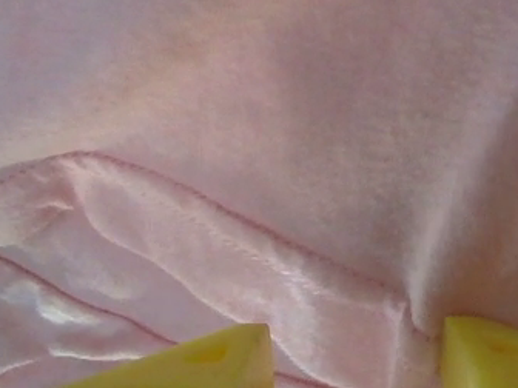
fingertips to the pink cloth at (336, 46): 47 mm
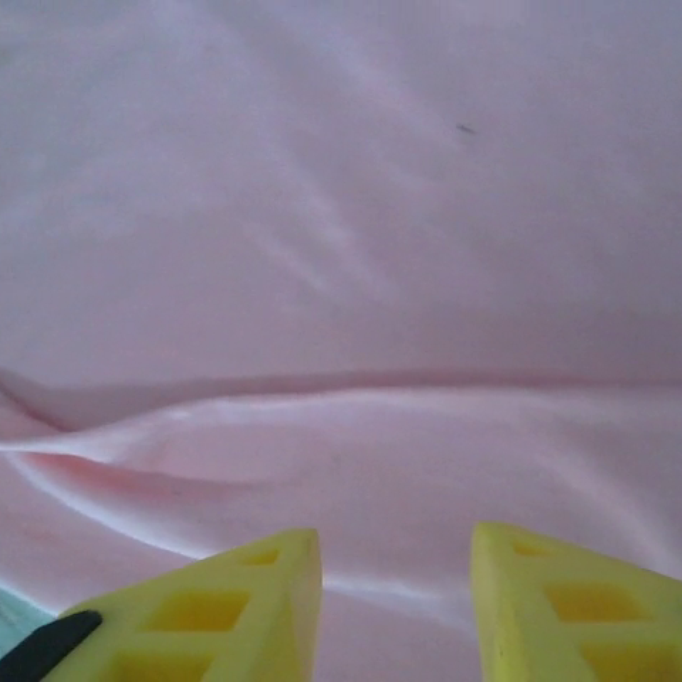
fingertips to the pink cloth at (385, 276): 91 mm
